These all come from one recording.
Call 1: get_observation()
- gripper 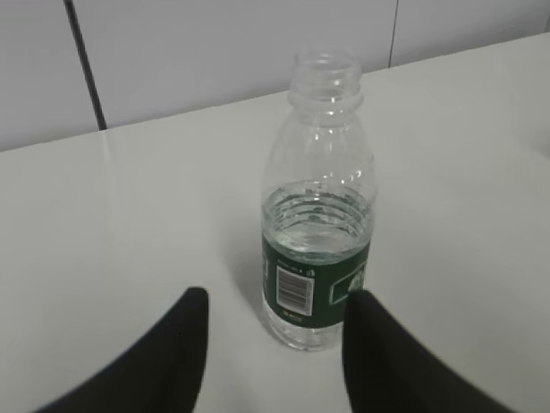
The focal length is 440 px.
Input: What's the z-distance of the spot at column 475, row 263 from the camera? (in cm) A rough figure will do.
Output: 32 cm.
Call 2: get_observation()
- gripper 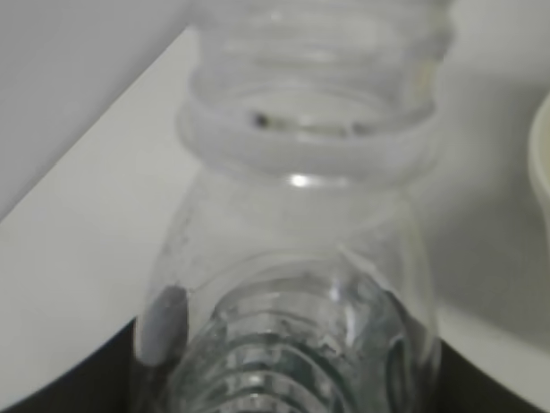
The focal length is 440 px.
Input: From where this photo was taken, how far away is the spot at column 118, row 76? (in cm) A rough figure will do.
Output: 40 cm.
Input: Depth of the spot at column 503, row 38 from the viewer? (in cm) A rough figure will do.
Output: 28 cm.
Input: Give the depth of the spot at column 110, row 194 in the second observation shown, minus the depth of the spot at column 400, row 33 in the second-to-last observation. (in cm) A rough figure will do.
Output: -26 cm.
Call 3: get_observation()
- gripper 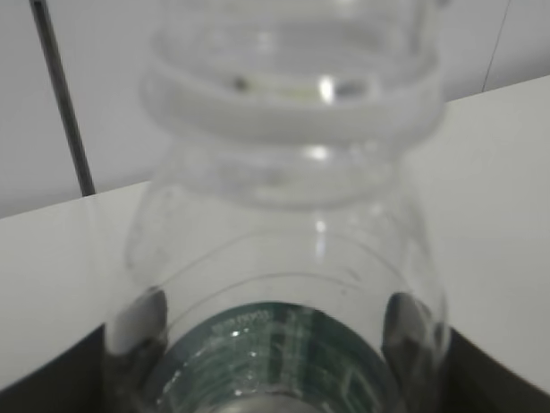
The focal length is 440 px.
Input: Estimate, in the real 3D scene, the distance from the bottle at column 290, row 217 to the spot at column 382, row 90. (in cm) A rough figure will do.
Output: 18 cm.
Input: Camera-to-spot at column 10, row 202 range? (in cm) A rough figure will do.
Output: 31 cm.
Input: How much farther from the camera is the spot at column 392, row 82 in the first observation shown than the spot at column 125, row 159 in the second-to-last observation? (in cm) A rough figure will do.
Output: 22 cm.
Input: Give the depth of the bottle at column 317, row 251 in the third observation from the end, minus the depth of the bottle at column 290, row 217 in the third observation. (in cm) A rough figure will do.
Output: -9 cm.
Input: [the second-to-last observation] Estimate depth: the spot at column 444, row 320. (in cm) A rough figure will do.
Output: 21 cm.
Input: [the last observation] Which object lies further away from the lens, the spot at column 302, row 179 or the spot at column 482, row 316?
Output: The spot at column 302, row 179.
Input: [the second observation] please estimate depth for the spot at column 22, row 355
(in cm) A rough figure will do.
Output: 29 cm.
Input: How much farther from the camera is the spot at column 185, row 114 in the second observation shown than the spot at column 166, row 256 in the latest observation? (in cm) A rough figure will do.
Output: 9 cm.
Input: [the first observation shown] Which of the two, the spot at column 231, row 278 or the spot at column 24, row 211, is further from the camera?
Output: The spot at column 24, row 211.
